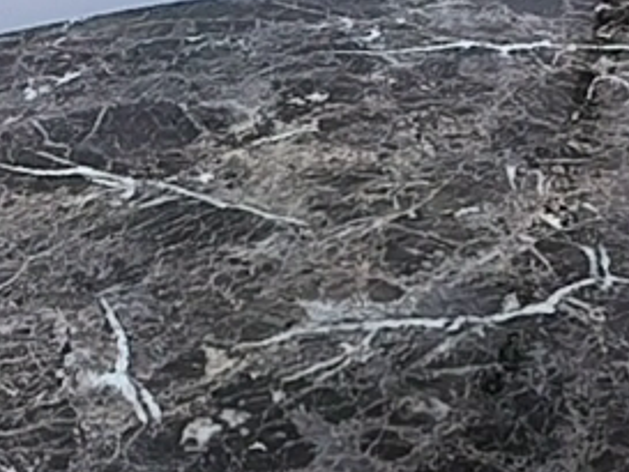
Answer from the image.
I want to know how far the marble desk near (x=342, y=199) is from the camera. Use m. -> 0.406 meters
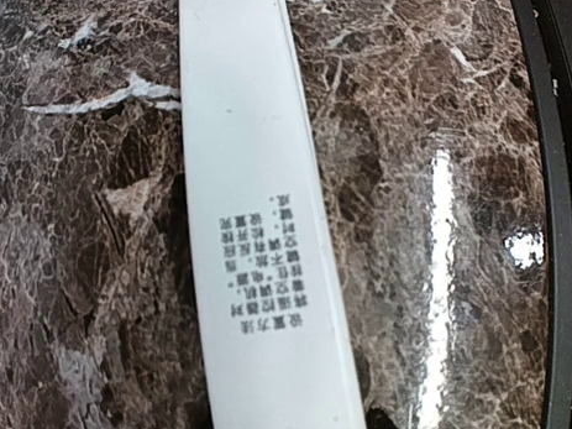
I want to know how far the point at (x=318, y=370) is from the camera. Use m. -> 0.079 meters
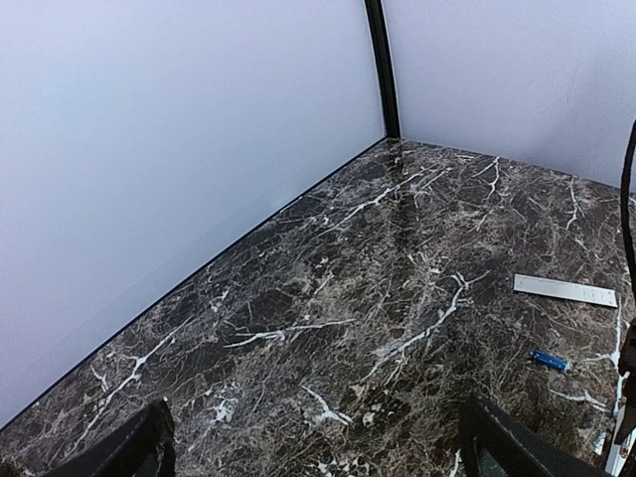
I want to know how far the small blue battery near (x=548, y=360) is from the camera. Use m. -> 0.285 meters
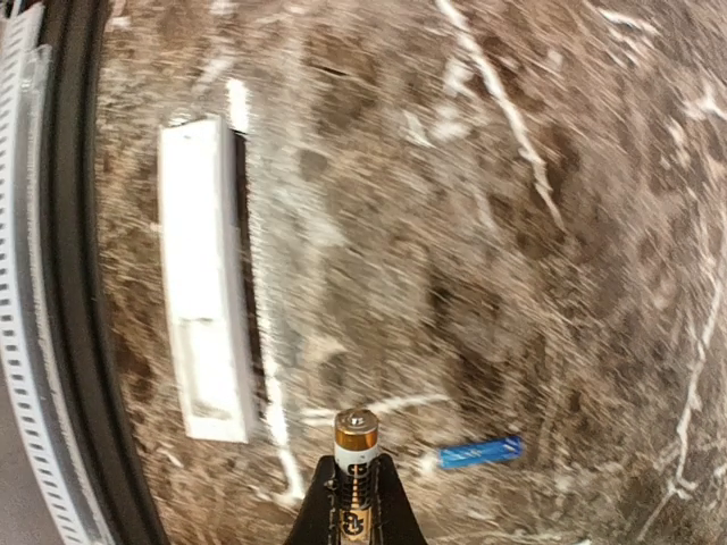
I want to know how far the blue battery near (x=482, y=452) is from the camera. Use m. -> 0.169 meters
